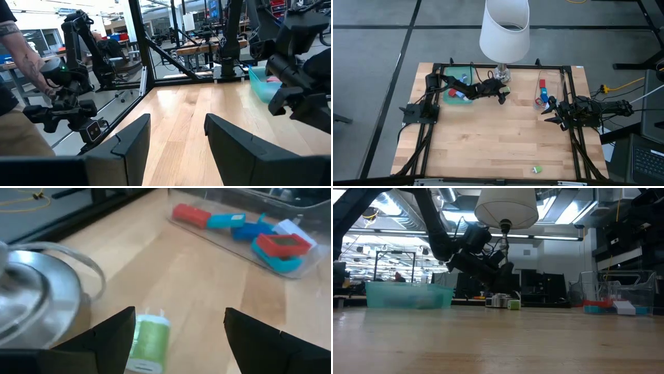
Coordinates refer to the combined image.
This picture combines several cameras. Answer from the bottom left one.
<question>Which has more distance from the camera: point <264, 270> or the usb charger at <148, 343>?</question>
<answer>point <264, 270></answer>
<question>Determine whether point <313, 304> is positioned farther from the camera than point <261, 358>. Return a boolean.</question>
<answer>True</answer>
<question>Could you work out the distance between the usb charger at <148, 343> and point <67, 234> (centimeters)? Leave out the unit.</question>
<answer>20.7</answer>
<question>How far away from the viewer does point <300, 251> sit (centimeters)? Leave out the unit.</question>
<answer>24.3</answer>
